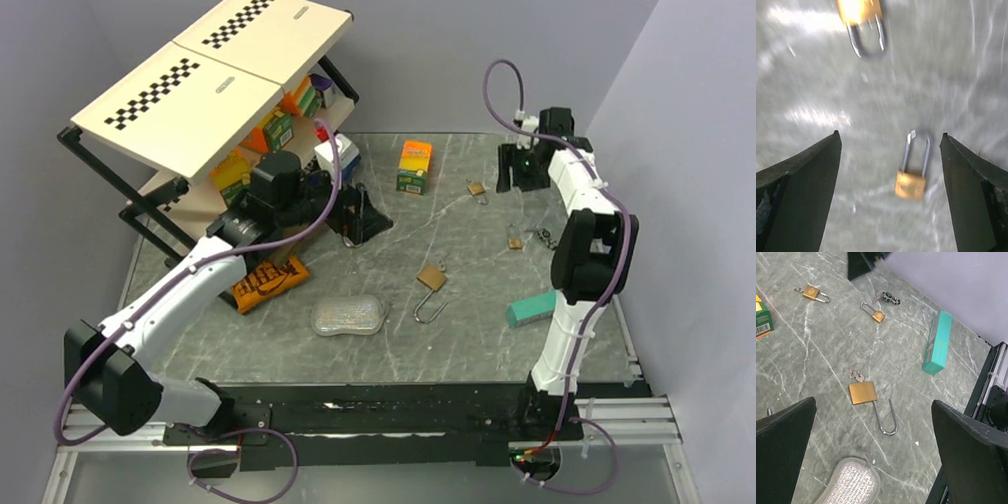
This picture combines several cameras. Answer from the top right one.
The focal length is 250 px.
> Please say distance from gripper finger tip until the small padlock at (912, 180). Tell me briefly.
The gap from the gripper tips to the small padlock at (912, 180) is around 0.12 meters.
